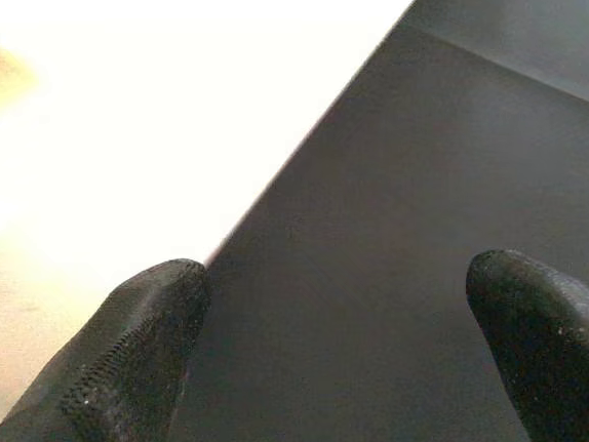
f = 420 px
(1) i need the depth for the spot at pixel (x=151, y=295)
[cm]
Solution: 7.7 cm
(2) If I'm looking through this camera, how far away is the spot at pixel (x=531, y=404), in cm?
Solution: 7.4 cm
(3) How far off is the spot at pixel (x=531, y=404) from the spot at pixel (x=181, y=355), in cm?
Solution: 6.6 cm
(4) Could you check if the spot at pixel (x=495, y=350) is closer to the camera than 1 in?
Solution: No
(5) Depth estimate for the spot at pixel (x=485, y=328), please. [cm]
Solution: 8.9 cm
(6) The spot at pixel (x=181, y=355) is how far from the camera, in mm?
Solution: 82 mm
